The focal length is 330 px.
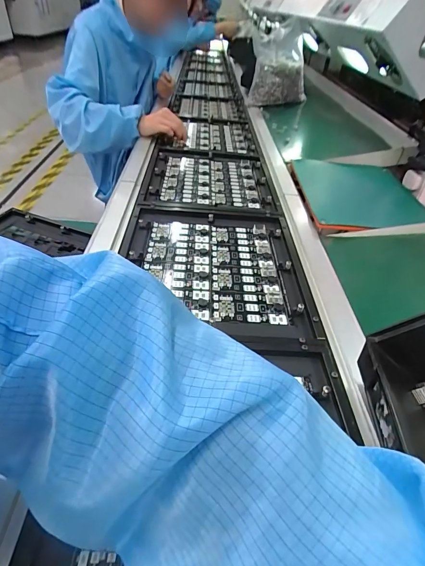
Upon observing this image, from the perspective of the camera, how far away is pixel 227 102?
55.34 inches

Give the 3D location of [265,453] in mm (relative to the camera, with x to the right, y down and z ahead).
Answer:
(23, 76, 147)

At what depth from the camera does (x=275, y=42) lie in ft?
4.20

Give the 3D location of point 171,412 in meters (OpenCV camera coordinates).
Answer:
(-0.017, 0.056, 0.142)

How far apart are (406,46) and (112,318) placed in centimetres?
71.1

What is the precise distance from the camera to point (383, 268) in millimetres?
542

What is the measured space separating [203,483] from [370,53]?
3.038 ft

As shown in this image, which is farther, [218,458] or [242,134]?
[242,134]

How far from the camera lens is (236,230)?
58.5cm

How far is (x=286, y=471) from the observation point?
142 millimetres

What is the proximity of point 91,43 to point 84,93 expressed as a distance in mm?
200

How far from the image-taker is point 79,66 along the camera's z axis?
1000 mm

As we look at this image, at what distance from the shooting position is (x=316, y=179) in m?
0.86

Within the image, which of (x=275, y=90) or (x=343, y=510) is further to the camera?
(x=275, y=90)

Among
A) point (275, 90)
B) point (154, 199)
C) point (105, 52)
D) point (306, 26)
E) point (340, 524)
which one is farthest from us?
point (275, 90)

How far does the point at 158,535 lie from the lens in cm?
17.5

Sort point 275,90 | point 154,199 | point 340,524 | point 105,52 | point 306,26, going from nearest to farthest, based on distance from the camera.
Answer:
point 340,524 < point 154,199 < point 105,52 < point 306,26 < point 275,90

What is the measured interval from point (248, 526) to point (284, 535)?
0.02 m

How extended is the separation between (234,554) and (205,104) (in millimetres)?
1490

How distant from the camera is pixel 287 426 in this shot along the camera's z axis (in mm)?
152

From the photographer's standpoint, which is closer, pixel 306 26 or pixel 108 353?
pixel 108 353

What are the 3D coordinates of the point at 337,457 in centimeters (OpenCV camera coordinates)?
(5.8, 8.1, 15.4)

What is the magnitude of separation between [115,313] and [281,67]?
55.85 inches
